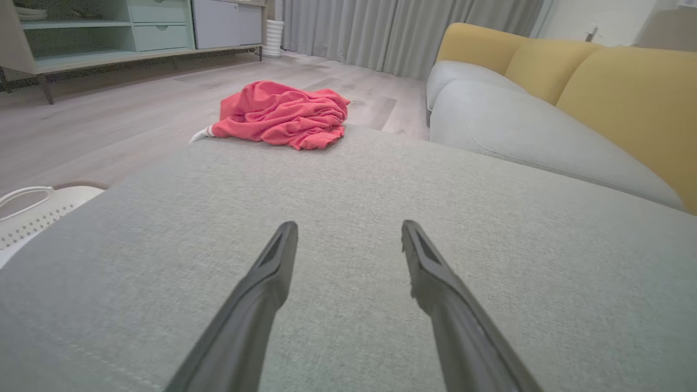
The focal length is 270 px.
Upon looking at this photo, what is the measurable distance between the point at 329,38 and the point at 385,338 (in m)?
4.03

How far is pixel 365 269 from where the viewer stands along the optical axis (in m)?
0.21

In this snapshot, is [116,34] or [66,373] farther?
[116,34]

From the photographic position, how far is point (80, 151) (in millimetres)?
947

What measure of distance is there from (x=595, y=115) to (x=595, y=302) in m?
1.28

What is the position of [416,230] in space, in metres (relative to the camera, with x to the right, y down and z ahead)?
(0.025, 0.008, 0.099)

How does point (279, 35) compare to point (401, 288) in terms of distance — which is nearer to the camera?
point (401, 288)

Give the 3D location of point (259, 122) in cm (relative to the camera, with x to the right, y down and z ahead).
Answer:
(-11.9, -11.5, 35.3)

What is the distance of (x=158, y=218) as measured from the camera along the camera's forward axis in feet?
0.76

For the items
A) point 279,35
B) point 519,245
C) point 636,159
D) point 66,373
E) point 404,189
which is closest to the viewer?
point 66,373

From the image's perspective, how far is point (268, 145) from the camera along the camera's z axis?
36.2 cm

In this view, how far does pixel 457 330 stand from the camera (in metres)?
0.06

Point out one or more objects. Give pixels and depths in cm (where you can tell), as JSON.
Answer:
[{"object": "basket", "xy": [33, 209]}, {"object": "low cabinet", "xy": [109, 33], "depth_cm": 145.3}, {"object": "yellow backrest", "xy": [599, 70], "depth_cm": 112.7}, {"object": "garment", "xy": [283, 115], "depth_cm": 36.1}]

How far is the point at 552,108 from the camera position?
1.16 metres

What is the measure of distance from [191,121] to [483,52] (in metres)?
2.51

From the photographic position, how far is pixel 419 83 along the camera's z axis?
10.554ft

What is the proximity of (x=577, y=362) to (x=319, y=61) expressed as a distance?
12.199 feet

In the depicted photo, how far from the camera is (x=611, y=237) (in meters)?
0.28
